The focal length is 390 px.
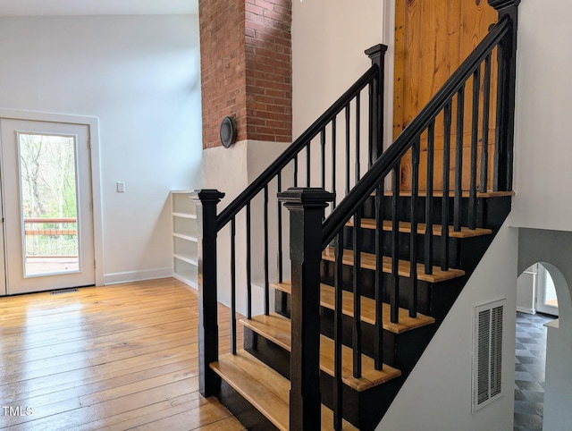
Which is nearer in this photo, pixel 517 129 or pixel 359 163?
pixel 517 129

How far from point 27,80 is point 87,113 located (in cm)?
64

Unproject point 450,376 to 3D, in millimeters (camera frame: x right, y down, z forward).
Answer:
(777, 764, 1870)

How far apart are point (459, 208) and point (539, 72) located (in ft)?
2.67

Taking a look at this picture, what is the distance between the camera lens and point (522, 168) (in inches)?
81.4

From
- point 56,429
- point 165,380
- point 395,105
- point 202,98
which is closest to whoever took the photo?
point 56,429

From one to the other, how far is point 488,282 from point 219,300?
2.70m

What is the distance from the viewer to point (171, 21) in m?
4.98

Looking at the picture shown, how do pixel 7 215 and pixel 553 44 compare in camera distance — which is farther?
pixel 7 215

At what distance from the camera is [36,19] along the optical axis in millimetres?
4203

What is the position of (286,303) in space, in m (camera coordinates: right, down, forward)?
(0.00, 0.54, 2.42)

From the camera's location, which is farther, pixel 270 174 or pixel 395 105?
pixel 395 105

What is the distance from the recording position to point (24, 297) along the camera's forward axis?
426 cm

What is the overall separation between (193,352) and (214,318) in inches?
27.3

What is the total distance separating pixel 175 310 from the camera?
3.75 metres

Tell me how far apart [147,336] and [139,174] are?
2.52 meters

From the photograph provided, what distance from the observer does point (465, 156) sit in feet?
8.21

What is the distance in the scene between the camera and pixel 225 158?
3787mm

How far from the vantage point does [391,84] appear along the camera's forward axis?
2.88 m

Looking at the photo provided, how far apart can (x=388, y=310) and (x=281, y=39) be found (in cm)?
279

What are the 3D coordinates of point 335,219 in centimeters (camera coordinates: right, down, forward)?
(18, 1, 147)

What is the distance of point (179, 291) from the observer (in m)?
4.46

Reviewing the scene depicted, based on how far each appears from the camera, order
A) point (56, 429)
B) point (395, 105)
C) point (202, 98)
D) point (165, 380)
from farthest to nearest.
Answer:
1. point (202, 98)
2. point (395, 105)
3. point (165, 380)
4. point (56, 429)
